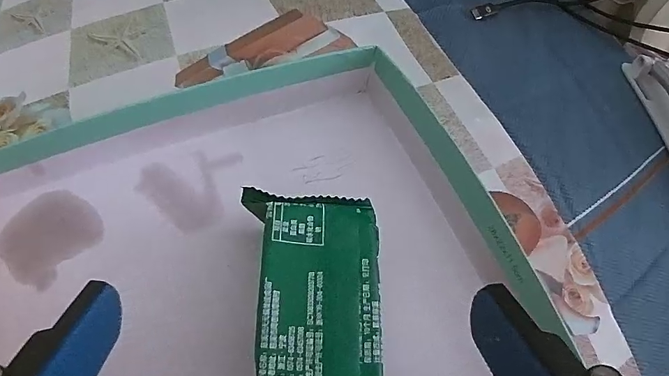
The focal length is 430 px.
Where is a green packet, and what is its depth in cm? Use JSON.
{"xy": [317, 296], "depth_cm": 13.7}
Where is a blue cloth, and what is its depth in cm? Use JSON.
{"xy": [604, 192], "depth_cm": 19.7}
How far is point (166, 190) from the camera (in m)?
0.188
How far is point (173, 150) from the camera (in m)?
0.199
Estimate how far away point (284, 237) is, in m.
0.149
